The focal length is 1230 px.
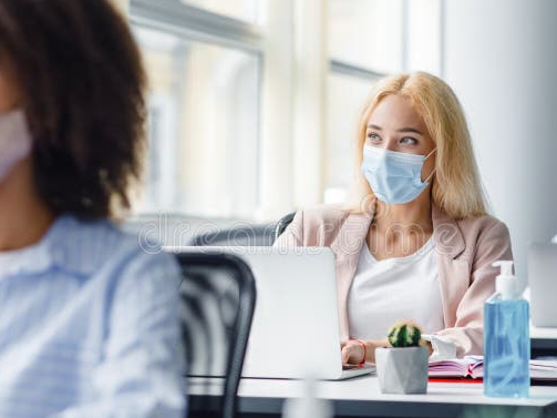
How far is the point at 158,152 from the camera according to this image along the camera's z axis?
5.78 meters

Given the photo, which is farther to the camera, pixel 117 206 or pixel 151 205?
pixel 151 205

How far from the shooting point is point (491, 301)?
6.69 ft

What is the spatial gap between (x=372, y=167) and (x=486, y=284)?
1.22 ft

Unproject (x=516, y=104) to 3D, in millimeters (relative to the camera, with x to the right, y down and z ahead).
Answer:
(1252, -547, 6465)

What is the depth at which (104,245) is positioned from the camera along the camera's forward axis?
1451 millimetres

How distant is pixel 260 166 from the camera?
6.27m

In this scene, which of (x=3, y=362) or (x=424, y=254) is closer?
(x=3, y=362)

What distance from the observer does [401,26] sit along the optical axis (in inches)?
309

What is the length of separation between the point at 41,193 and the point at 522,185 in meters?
5.24

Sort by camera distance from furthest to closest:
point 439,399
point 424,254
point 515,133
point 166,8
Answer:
point 515,133 > point 166,8 > point 424,254 > point 439,399

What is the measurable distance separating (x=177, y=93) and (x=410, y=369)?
13.3 ft

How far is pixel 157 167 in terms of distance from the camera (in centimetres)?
574

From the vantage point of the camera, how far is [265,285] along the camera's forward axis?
86.6 inches

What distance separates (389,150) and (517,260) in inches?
150

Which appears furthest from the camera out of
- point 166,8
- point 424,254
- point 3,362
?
point 166,8

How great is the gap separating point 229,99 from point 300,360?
4.08 metres

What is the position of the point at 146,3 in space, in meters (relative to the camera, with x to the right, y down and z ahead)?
(-0.56, -0.88, 5.30)

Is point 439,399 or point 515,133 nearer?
point 439,399

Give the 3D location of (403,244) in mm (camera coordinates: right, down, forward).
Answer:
(287, 81, 2826)

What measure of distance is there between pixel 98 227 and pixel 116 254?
0.06 m

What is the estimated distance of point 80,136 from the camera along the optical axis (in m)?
1.41

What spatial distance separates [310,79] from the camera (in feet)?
20.6
